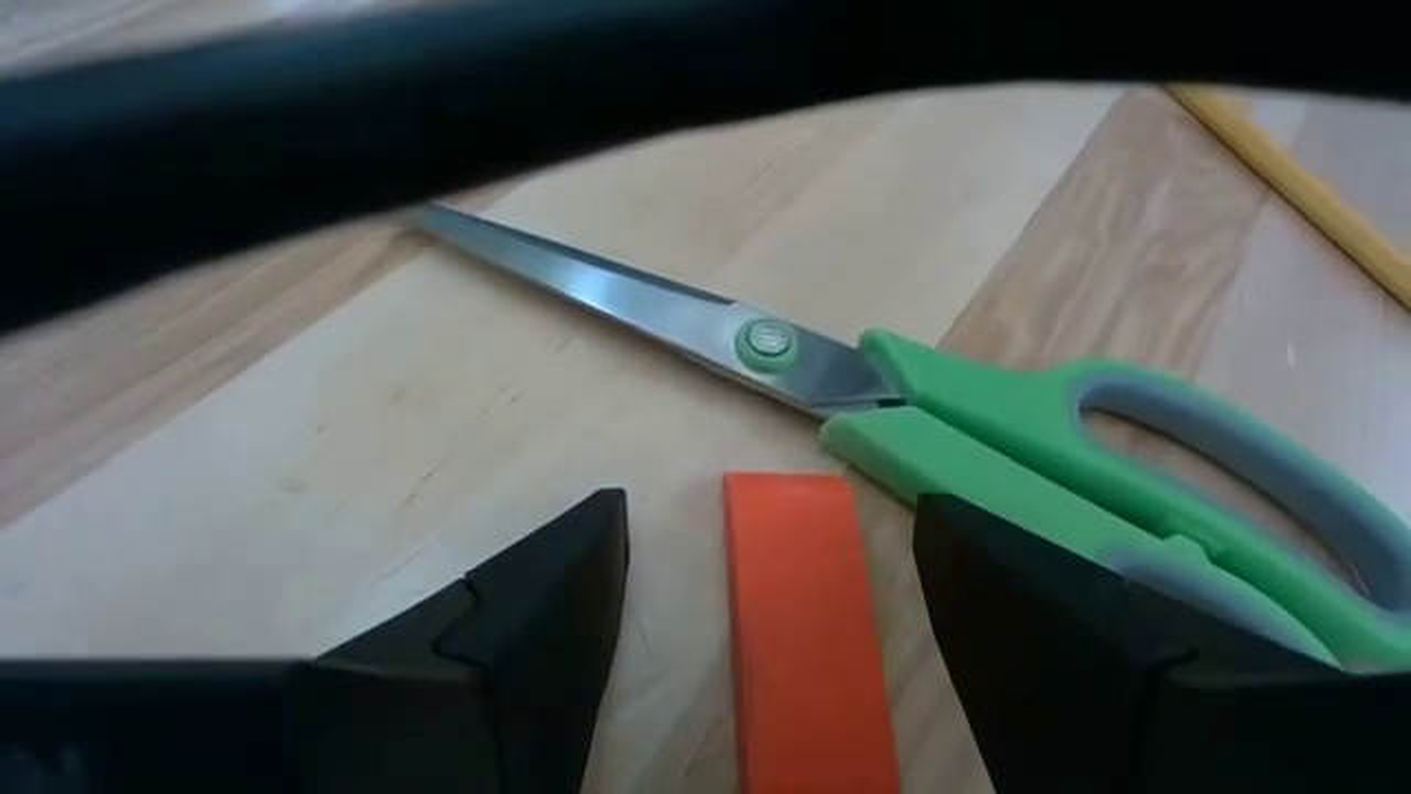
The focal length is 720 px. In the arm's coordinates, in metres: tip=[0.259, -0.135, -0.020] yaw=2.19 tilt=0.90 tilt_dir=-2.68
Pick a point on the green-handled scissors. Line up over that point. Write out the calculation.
Green-handled scissors: at (1037, 444)
Going straight down, the gripper lands at: (776, 528)
Offset right in the picture ≈ 0.040 m
Offset up in the picture ≈ 0.013 m
Picture right, in the arm's axes = (cos(yaw), sin(yaw)) = (cos(2.19), sin(2.19)) = (-0.580, 0.814)
Picture up, in the arm's axes = (-sin(yaw), cos(yaw)) = (-0.814, -0.580)
Move = offset right × picture right + offset up × picture up = 0.040 × (-0.580, 0.814) + 0.013 × (-0.814, -0.580) = (-0.034, 0.025) m
Target = tip + move = (0.259, -0.135) + (-0.034, 0.025) = (0.225, -0.110) m
Distance to move = √((-0.034)² + 0.025²) = 0.042 m
Already lined up (within 0.02 m)? 0.042 ≥ 0.02, so no
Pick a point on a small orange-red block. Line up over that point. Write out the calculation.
Small orange-red block: at (805, 629)
Going straight down, the gripper lands at: (776, 528)
Offset right in the picture ≈ 0.001 m
Offset up in the picture ≈ -0.017 m
Picture right, in the arm's axes = (cos(yaw), sin(yaw)) = (cos(2.19), sin(2.19)) = (-0.580, 0.814)
Picture up, in the arm's axes = (-sin(yaw), cos(yaw)) = (-0.814, -0.580)
Move = offset right × picture right + offset up × picture up = 0.001 × (-0.580, 0.814) + (-0.017) × (-0.814, -0.580) = (0.013, 0.011) m
Target = tip + move = (0.259, -0.135) + (0.013, 0.011) = (0.272, -0.124) m
Distance to move = √(0.013² + 0.011²) = 0.017 m
Already lined up (within 0.02 m)? 0.017 < 0.02, so yes
